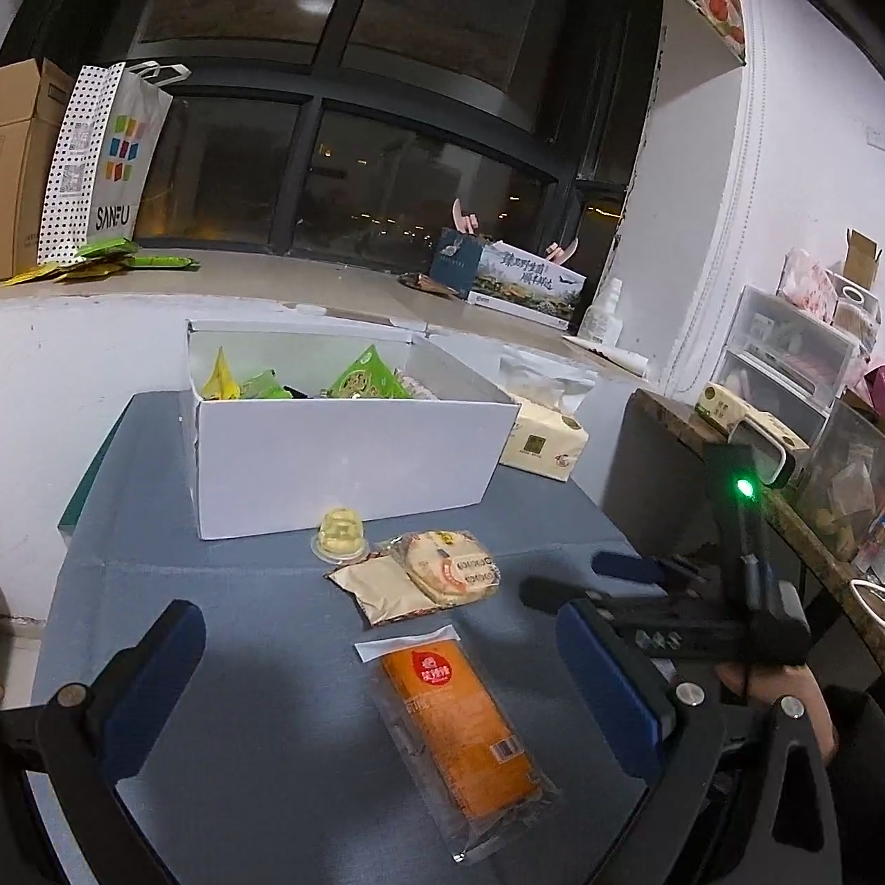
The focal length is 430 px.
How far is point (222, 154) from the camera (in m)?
0.728
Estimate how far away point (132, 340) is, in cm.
44.4
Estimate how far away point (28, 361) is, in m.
0.402
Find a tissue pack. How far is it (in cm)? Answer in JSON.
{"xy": [544, 444], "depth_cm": 51.0}
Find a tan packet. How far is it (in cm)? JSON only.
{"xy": [378, 589], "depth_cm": 29.4}
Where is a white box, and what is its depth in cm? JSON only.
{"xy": [347, 454], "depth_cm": 32.4}
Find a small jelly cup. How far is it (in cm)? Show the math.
Pixel: (338, 544)
Endpoints: (311, 542), (364, 531)
Span in the image = √((364 − 311)² + (542 − 531)²) = 54 px
Physical span ≈ 4.3 cm
Depth = focal length × physical span ÷ span in the image = 430 × 4.3 ÷ 54 = 34.2 cm
